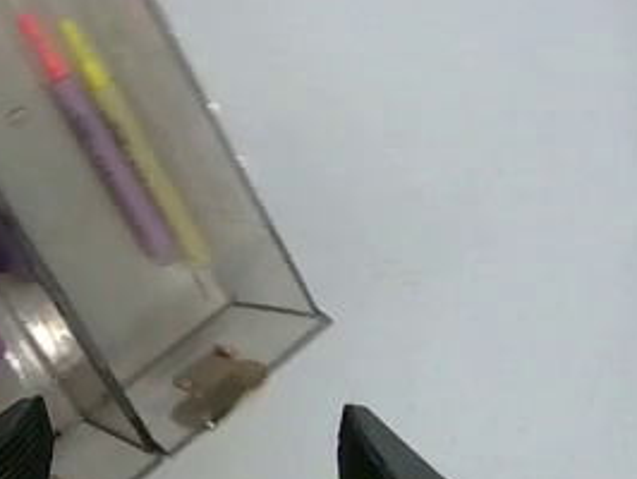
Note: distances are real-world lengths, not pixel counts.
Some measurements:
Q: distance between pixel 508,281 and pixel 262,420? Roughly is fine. approx. 6 inches
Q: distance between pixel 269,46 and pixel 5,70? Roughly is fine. approx. 4 inches
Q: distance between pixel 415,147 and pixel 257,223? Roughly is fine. approx. 5 inches
